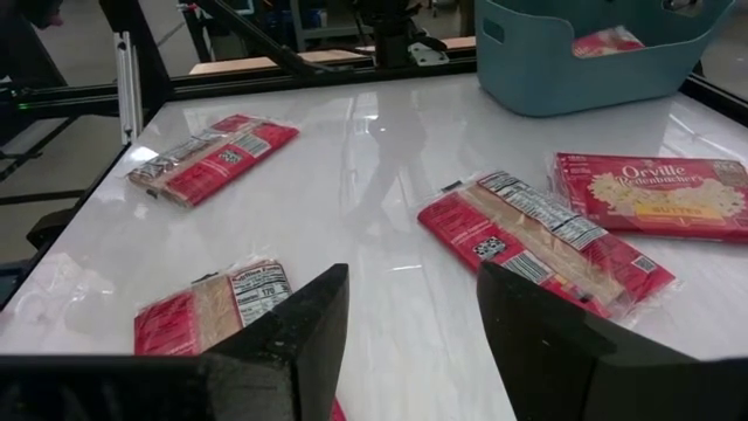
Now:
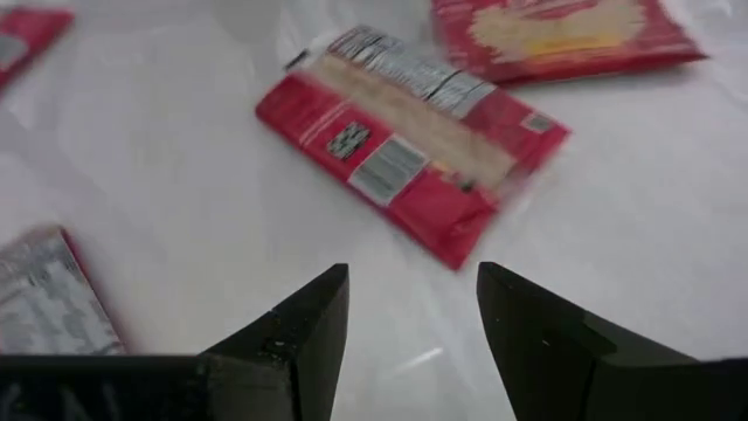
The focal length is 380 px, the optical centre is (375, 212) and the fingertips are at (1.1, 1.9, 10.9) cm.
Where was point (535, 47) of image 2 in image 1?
[644, 208]
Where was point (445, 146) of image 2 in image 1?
[566, 266]
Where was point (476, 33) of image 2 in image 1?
[593, 190]
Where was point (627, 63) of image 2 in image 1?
[727, 234]
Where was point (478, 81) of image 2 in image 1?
[593, 225]
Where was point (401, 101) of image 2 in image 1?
[532, 228]
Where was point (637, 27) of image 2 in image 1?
[737, 208]
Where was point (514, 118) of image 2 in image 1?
[626, 257]
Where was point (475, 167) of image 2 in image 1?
[590, 286]
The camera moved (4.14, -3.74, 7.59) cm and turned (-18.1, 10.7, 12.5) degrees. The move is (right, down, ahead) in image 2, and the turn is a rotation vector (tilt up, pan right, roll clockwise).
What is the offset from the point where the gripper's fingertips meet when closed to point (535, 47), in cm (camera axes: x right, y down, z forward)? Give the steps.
In image 1: (644, 208)
Lens distortion: small, but the parallax is too slight for a reliable depth
Depth by eye ≈ 24.2 cm
Right of the camera = (x - centre x) * depth / focal length = (535 - 375) * 24.2 / 380 = 10.2 cm
Down from the camera = (y - centre y) * depth / focal length = (47 - 212) * 24.2 / 380 = -10.5 cm
From the fingertips = (right, down, depth) - fingertips = (10.2, -10.5, 24.2) - (1.1, 1.9, 10.9) = (9.1, -12.4, 13.3) cm
Between the fingers? no
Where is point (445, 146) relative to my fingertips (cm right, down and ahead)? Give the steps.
In image 1: (566, 266)
Lens distortion: small
Corrected for the turn = (566, 266) rotated by (18.1, -10.7, -12.5) degrees = (481, 113)
Parallax in x = 481 - 445 = 36 px
Pixels from centre = 481 - 375 = 106 px
Depth = (focal length * move right - pixels from centre * move ahead) / parallax = (380 * 4.14 - 106 * 7.59) / 36 = (1573.2 - 804.54) / 36 = 768.66 / 36 = 21.4 cm
Right of the camera = (x - centre x) * depth / focal length = (445 - 375) * 21.4 / 380 = 3.9 cm
Down from the camera = (y - centre y) * depth / focal length = (146 - 212) * 21.4 / 380 = -3.7 cm
From the fingertips = (right, down, depth) - fingertips = (3.9, -3.7, 21.4) - (1.1, 1.9, 10.9) = (2.8, -5.6, 10.5) cm
Between the fingers? no
